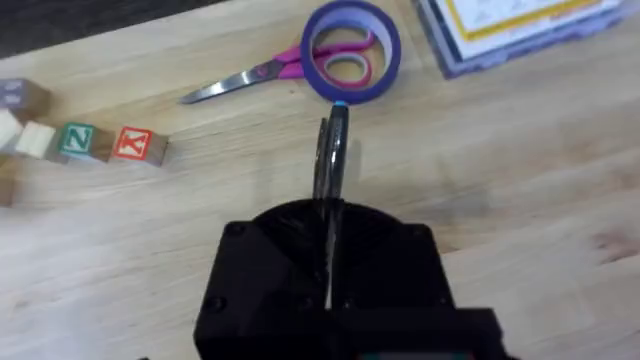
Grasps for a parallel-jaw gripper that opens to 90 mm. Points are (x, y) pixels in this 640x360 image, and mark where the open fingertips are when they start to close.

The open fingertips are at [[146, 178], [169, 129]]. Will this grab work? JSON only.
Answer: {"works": true}

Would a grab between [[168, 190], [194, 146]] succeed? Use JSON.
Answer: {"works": false, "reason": "misses"}

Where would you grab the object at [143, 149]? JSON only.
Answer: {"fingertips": [[141, 175], [167, 132]]}

